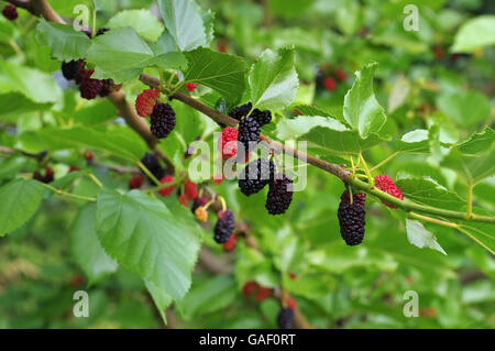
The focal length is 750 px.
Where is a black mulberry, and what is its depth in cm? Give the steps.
Location: (352, 218)
Edges: (351, 245), (353, 194)
Span in pixels = √((353 − 351)² + (245 − 194)²) = 51 px
Physical span ≈ 2.3 cm
Distance from the camera = focal length × physical span ÷ span in pixels = 750 × 2.3 ÷ 51 = 33.8 cm
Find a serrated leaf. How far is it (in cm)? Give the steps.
Location: (86, 140)
Edges: (19, 138), (145, 144)
Span in pixels = √((145 − 19)² + (144 − 138)²) = 126 px
Physical span ≈ 7.5 cm
Distance from the camera = focal length × physical span ÷ span in pixels = 750 × 7.5 ÷ 126 = 44.6 cm
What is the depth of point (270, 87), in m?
0.342
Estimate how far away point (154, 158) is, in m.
0.462
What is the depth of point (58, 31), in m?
0.352
